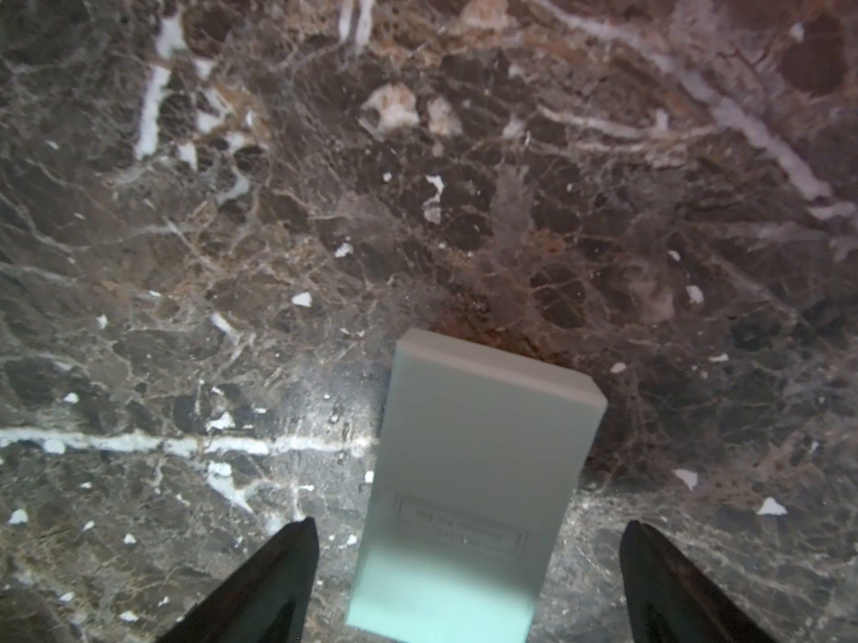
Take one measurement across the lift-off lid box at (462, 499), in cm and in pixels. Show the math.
Real span ≈ 4.9 cm
Edge pixels: (374, 476), (561, 525)
Apparent span = sqrt((561 - 374)^2 + (525 - 476)^2) = 193 px
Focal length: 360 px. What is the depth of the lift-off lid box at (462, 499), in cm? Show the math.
Distance = focal length * real span / apparent span = 360 * 4.9 / 193 = 9.1 cm
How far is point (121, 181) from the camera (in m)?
0.11
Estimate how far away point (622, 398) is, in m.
0.11
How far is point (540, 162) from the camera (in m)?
0.10
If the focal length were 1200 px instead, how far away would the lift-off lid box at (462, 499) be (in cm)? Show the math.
Distance = focal length * real span / apparent span = 1200 * 4.9 / 193 = 30.5 cm
